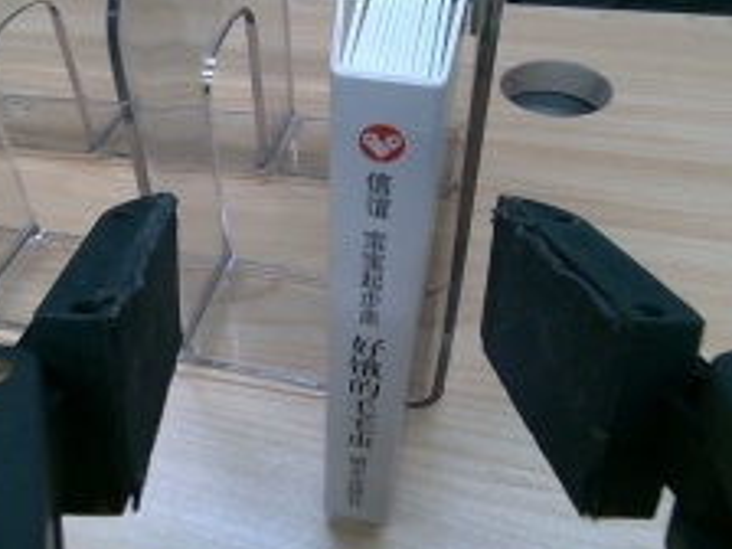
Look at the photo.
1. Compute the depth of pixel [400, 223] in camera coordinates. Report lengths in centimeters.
About 11.3 cm
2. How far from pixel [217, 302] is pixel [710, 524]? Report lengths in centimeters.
About 18.2 cm
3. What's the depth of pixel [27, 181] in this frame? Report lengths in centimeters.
About 29.1 cm
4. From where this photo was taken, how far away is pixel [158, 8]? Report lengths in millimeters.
About 164 mm
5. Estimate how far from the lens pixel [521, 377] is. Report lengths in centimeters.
About 10.0 cm
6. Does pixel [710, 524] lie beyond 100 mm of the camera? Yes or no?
No
